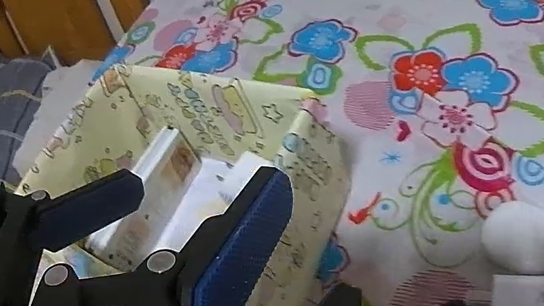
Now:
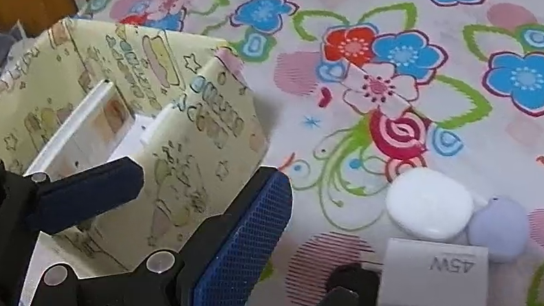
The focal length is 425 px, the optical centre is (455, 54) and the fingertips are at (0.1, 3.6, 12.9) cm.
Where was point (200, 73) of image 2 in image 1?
[290, 128]
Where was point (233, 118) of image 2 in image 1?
[323, 168]
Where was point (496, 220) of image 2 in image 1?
out of view
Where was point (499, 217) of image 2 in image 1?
out of view
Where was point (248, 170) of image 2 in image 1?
[336, 214]
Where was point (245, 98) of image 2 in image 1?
[332, 146]
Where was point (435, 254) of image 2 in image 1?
[541, 288]
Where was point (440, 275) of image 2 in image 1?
out of view
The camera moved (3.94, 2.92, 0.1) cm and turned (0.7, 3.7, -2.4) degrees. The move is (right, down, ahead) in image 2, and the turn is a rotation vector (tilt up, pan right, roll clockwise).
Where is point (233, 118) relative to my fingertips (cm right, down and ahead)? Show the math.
Same point in image 1: (323, 168)
Lens distortion: too large to triangulate
Depth by eye ~ 23.8 cm
Right of the camera ~ -13.9 cm
Down from the camera ~ 4.0 cm
Offset = (right, down, depth) - fingertips = (-13.9, 4.0, 23.8) - (0.1, 3.6, 12.9) = (-14.0, 0.4, 10.9) cm
Is that point where the fingertips would close? no
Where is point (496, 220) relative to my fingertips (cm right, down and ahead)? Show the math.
Same point in image 1: out of view, so can't triangulate
Depth by eye ~ 24.8 cm
Right of the camera ~ 2.6 cm
Down from the camera ~ 10.3 cm
Offset = (right, down, depth) - fingertips = (2.6, 10.3, 24.8) - (0.1, 3.6, 12.9) = (2.5, 6.7, 11.9) cm
Is that point where the fingertips would close? no
